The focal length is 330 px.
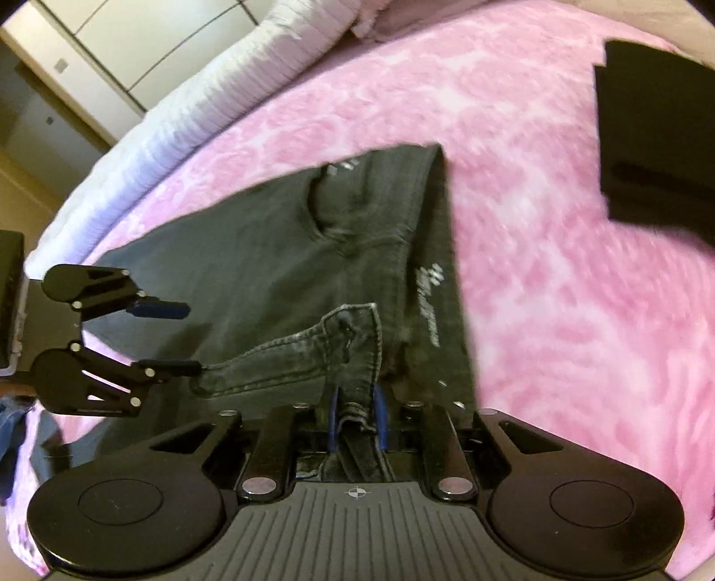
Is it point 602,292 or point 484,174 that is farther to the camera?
point 484,174

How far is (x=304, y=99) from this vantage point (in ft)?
1.733

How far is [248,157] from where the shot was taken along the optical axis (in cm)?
50.8

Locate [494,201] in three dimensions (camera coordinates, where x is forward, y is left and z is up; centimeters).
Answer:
(27.4, -13.3, 9.3)

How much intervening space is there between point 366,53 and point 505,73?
294 millimetres

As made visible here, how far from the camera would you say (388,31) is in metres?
0.490

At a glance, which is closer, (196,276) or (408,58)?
(196,276)

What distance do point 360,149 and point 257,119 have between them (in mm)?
316

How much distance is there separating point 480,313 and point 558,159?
190 millimetres

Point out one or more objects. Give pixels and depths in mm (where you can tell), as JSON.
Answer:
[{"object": "black folded garment", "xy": [662, 148]}, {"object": "fuzzy pink rose-patterned bedspread", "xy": [559, 313], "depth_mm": 206}, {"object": "faded charcoal denim jeans", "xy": [286, 250], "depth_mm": 315}]

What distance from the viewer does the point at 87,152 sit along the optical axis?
5.105 ft

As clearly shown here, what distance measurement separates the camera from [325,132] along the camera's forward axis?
1.449 feet

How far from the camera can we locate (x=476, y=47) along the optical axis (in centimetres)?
41.6

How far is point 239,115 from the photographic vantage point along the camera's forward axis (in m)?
0.603

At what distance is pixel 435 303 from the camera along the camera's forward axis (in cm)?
23.4

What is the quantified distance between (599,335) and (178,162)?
31.62 inches

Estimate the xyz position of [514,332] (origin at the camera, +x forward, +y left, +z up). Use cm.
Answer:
(21.7, -11.9, -2.1)

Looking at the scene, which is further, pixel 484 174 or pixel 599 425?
pixel 484 174
